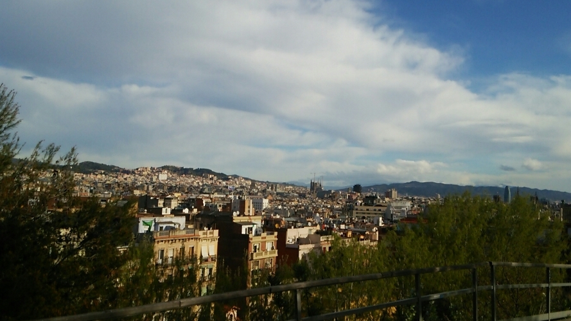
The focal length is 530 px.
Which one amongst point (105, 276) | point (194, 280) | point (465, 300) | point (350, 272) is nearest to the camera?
point (465, 300)

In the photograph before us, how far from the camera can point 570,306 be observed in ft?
33.1

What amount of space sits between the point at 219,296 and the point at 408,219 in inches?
2620

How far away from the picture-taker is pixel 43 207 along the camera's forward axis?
1429cm

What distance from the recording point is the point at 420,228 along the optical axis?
2419cm

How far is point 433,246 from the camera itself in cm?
2191

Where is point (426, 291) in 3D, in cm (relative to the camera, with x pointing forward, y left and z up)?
(725, -193, -179)

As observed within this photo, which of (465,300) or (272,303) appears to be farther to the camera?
(465,300)

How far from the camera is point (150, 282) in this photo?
43.0 ft

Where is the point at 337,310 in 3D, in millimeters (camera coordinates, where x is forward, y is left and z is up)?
(5763, -568, -1636)

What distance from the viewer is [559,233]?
2430 cm

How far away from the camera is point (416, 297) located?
6034mm

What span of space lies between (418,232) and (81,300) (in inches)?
611

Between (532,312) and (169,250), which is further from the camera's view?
(169,250)

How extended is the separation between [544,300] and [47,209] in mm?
12259

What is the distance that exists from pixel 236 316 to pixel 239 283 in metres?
5.02

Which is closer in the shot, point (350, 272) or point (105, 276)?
point (105, 276)

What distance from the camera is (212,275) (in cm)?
1131

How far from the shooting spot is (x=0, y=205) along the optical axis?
518 inches

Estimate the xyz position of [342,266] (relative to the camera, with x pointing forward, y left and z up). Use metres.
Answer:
(21.66, -2.34, -4.36)

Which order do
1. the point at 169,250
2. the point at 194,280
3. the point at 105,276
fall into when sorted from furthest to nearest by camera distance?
the point at 169,250, the point at 105,276, the point at 194,280

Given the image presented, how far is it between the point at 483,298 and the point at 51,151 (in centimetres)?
1217

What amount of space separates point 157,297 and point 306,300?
7472 millimetres
